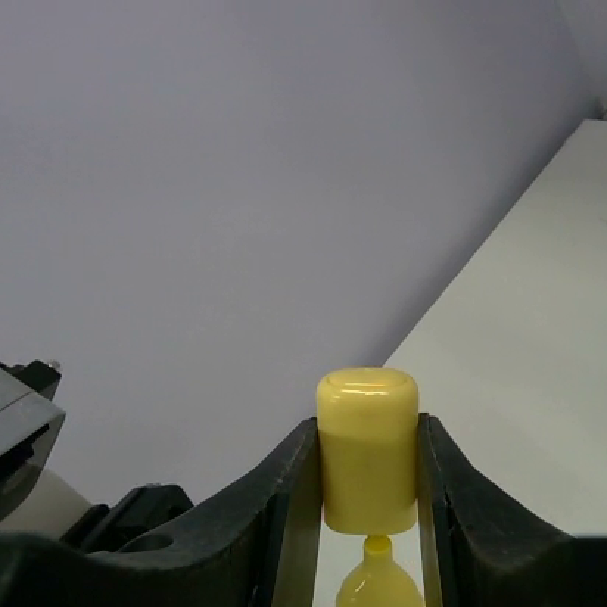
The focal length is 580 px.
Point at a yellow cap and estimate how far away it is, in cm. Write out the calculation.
Location: (367, 405)
Endpoints: (367, 369), (367, 534)
Span in the image = 534 − 369 = 165 px
True span ≈ 4.1 cm
Distance = focal length × true span ÷ span in the image = 580 × 4.1 ÷ 165 = 14.4 cm
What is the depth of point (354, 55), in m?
0.542
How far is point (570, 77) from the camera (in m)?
0.682
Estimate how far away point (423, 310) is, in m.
0.688
